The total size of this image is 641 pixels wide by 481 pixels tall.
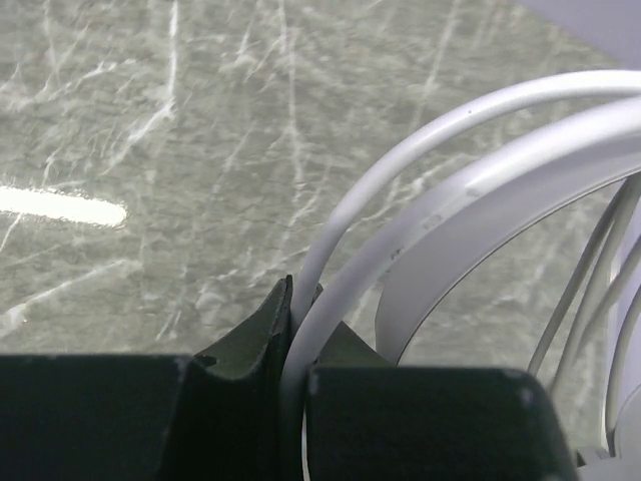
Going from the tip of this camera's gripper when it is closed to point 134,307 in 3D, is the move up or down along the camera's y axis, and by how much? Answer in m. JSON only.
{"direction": "down", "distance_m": 0.034}

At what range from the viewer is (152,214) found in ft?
1.06

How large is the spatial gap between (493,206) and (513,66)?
515 mm

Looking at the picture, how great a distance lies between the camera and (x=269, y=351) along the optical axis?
0.276ft

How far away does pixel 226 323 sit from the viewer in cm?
34.7

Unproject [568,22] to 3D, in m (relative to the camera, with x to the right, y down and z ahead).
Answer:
(0.346, -0.306, 0.539)

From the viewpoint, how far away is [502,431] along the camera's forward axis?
31 millimetres

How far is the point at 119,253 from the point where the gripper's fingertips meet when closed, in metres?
0.23

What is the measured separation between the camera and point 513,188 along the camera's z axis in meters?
0.09

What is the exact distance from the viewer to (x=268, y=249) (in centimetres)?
36.4

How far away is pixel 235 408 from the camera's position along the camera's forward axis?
49 mm

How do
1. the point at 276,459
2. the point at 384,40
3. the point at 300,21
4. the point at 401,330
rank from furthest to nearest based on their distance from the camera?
the point at 384,40, the point at 300,21, the point at 401,330, the point at 276,459

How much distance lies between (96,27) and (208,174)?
142mm

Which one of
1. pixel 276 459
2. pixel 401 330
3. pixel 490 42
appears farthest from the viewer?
pixel 490 42

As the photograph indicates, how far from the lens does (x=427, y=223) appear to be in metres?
0.07

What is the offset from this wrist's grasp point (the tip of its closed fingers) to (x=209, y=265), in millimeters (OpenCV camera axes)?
(-89, 2, 193)

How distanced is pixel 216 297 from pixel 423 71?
0.33 meters

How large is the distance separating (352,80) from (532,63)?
11.23 inches

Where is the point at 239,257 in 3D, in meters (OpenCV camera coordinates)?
(-0.071, 0.013, 0.353)

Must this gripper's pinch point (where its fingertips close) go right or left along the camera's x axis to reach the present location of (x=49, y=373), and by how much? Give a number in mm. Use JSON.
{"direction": "left", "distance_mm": 18}

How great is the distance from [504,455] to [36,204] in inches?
13.71

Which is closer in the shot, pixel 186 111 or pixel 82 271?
pixel 82 271

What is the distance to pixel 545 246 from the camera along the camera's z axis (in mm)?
522

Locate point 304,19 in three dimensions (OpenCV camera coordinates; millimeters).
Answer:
(-14, -220, 383)

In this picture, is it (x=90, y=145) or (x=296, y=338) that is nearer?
(x=296, y=338)

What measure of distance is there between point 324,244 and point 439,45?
1.434 feet

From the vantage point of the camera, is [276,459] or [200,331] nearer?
[276,459]
